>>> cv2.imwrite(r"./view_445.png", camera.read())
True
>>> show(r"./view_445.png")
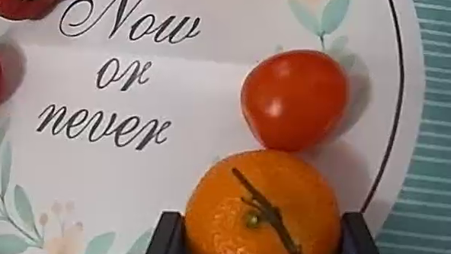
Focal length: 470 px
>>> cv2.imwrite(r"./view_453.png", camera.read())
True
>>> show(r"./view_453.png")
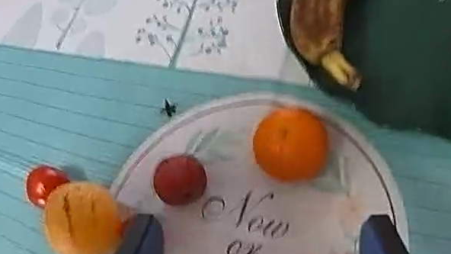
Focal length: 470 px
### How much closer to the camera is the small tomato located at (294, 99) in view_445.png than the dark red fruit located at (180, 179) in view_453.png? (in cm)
15.9

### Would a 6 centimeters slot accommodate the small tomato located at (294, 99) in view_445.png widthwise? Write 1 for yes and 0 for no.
1

